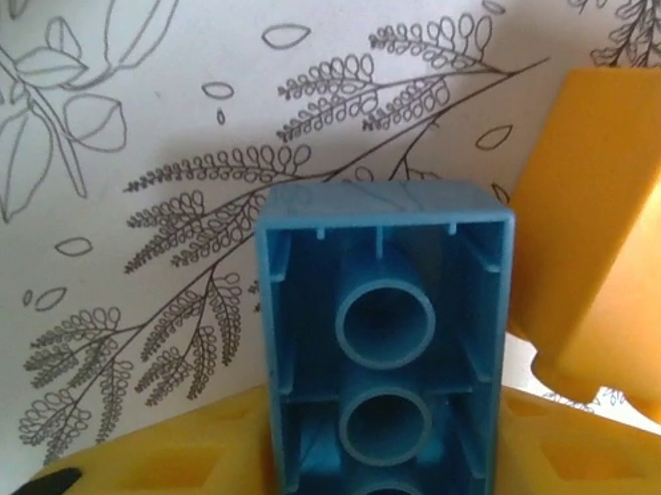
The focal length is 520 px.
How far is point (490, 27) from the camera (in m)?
0.081
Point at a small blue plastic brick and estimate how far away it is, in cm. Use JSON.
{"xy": [385, 276], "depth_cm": 6.9}
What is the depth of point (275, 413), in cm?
7.1
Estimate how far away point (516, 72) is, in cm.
8.3
